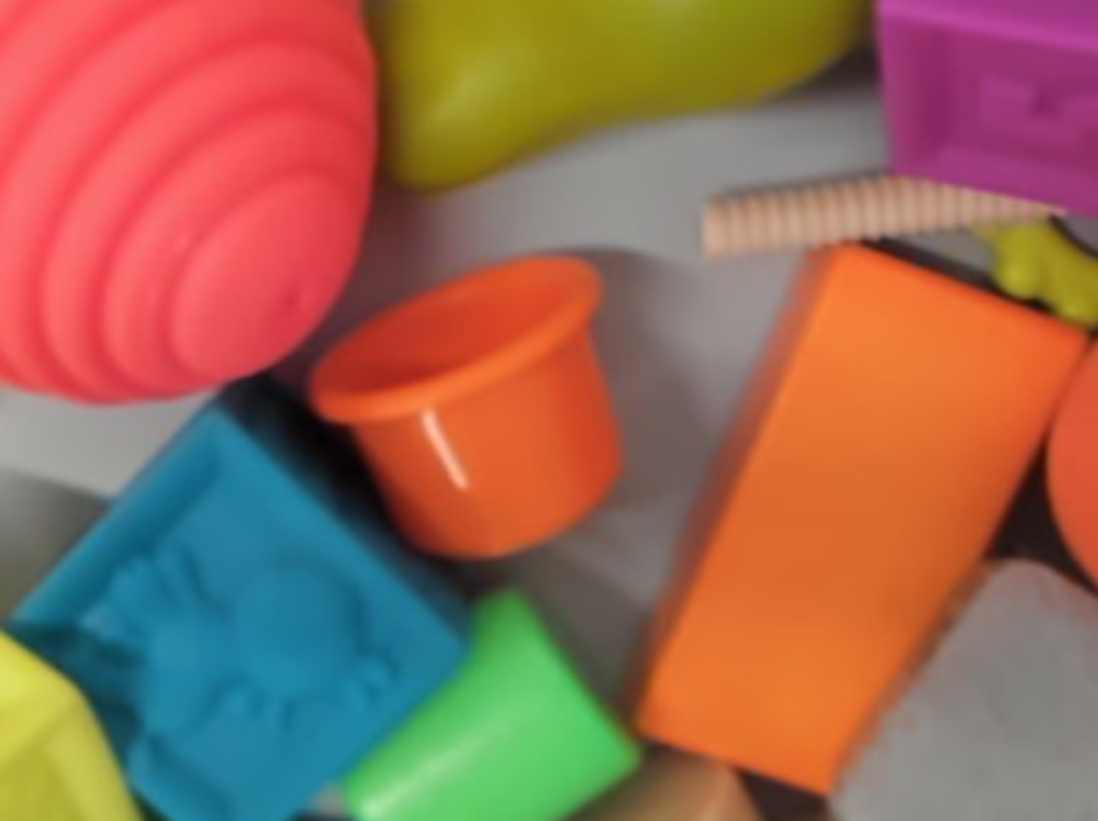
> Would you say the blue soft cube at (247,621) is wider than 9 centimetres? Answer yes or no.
No.
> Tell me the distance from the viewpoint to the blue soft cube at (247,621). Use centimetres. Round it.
It's roughly 22 centimetres from the lens.
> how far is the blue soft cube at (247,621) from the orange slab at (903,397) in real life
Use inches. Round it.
Close to 5 inches.
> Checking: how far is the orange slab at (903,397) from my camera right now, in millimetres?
Approximately 237 millimetres.
